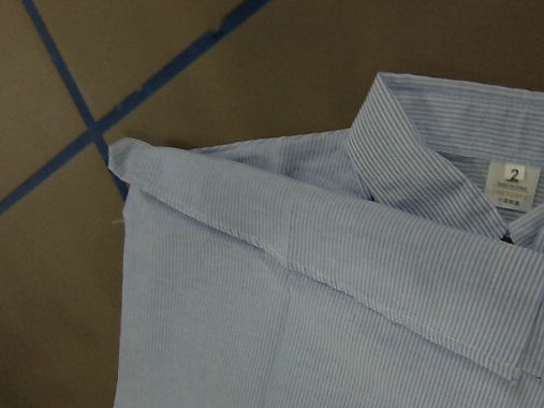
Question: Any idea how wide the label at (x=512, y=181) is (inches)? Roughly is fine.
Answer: 1 in

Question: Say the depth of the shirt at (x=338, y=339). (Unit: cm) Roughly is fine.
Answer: 31 cm

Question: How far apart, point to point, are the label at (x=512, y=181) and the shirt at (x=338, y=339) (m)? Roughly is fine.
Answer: 0.14 m

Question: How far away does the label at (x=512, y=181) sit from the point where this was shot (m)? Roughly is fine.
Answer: 0.26 m

